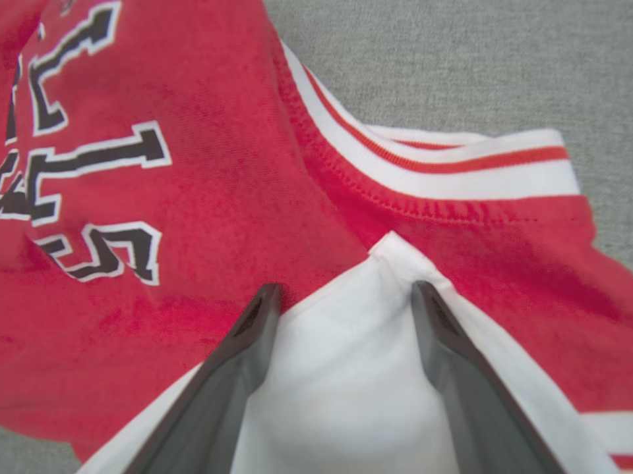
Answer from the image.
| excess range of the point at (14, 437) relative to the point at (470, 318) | 4 centimetres. |
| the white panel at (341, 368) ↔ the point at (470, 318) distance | 4 centimetres. |
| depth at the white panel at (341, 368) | 9 centimetres. |
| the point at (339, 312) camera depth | 9 centimetres. |
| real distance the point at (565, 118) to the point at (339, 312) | 9 centimetres. |
